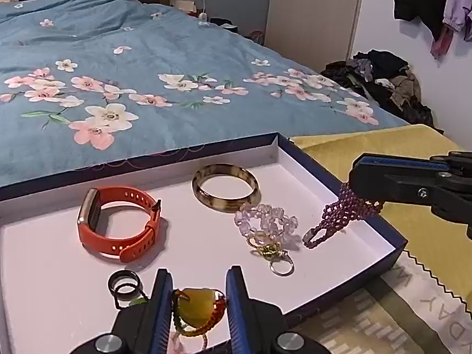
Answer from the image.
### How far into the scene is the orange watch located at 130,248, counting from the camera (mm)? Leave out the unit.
234

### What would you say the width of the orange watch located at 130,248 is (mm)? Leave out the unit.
61

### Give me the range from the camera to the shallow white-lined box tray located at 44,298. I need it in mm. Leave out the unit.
210

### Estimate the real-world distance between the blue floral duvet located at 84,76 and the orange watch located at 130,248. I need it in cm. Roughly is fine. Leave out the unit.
67

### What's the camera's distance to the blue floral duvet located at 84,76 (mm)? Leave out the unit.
771

